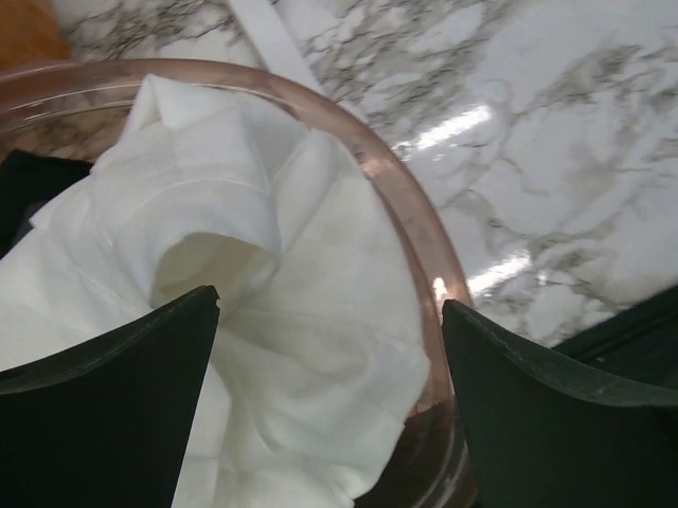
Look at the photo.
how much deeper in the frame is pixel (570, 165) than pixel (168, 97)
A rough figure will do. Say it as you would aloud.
Sixteen centimetres
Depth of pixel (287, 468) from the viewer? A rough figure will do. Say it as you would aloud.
Twenty-four centimetres
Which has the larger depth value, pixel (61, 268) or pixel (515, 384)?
Pixel (61, 268)
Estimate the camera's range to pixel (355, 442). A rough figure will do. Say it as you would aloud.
Twenty-three centimetres
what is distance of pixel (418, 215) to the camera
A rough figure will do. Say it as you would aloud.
Twenty-six centimetres
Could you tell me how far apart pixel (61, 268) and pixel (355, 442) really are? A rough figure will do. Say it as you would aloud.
Seventeen centimetres
